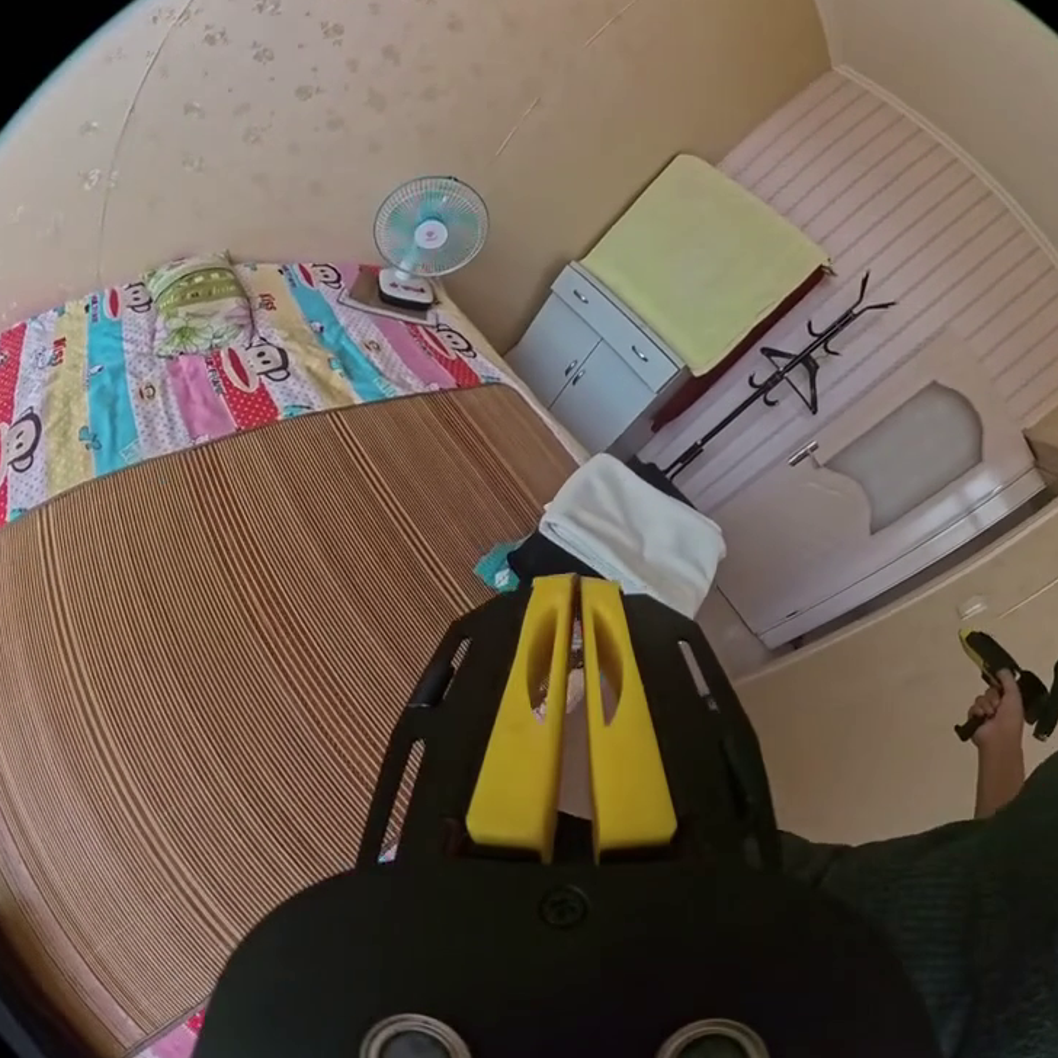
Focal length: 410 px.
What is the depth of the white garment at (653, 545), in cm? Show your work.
Physical size ≈ 35.2 cm
Edges: (563, 488), (711, 583)
Apparent size = √((711 − 563)² + (583 − 488)²) = 176 px
Distance = focal length × physical size / apparent size = 410 × 35.2 / 176 = 82.0 cm
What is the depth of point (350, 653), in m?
0.579
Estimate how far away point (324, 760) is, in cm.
47.6
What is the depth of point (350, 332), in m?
0.904
